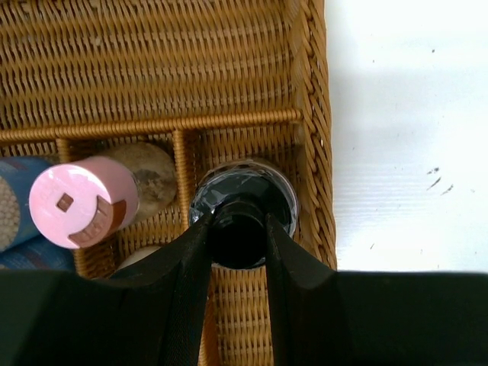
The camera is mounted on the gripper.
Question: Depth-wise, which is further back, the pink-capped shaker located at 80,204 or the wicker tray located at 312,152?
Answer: That would be the wicker tray.

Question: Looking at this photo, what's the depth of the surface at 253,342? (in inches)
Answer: The camera is 11.2 inches from the surface at 253,342.

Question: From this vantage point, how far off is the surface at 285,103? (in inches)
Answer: I'd estimate 9.9 inches.

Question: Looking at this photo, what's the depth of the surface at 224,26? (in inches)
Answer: The camera is 9.5 inches from the surface at 224,26.

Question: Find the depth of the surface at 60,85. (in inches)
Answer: Maybe 9.9 inches.

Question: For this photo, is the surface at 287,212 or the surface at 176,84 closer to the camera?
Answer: Should be the surface at 287,212.

